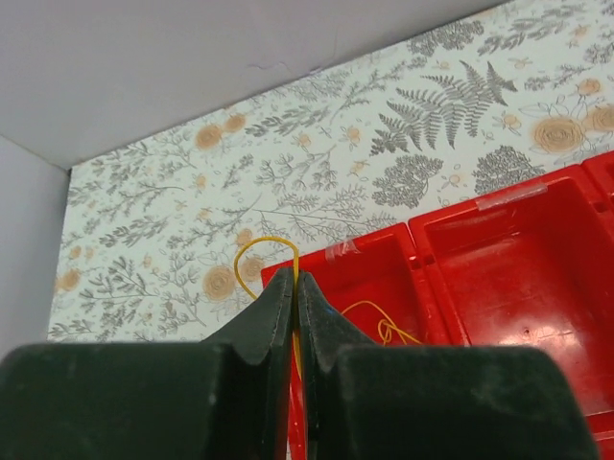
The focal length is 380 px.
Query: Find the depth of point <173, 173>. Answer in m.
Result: Approximately 0.489 m.
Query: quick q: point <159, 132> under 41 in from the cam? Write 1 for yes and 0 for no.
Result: 1
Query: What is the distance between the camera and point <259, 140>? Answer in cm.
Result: That's 46.0 cm.
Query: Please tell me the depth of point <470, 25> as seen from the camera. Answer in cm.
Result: Maybe 41.8 cm.
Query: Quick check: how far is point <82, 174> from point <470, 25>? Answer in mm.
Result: Just about 552 mm.
